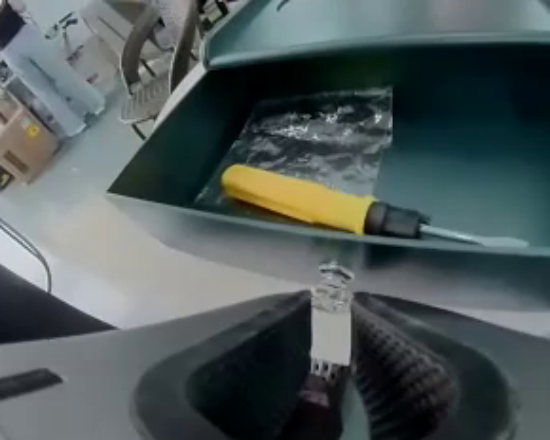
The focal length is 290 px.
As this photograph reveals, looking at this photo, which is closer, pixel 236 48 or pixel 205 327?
pixel 205 327

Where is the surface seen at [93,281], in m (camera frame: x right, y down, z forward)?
(-0.918, 0.335, 1.413)

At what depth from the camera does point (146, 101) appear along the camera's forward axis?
1.089 metres

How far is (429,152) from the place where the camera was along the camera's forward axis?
14.9cm

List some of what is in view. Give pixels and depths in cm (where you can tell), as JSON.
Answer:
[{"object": "yellow-handled screwdriver", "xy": [319, 203], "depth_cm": 14.8}, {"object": "crumpled clear plastic bag", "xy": [315, 135]}]

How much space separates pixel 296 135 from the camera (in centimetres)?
19.5

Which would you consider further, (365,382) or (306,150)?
(306,150)

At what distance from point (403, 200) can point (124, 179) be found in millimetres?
157

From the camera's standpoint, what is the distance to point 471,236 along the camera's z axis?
0.397ft

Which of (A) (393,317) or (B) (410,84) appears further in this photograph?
(B) (410,84)

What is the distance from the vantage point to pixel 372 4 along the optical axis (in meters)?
0.154

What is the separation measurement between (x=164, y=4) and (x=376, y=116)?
4.277ft

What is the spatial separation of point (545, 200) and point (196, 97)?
22.5cm

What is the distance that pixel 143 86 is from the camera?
1.213 m

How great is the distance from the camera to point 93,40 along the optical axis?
91.72 inches

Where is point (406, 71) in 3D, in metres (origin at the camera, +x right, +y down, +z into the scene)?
(0.085, -0.097, 0.157)

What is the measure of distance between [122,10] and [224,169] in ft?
4.714

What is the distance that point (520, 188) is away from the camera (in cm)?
11.7
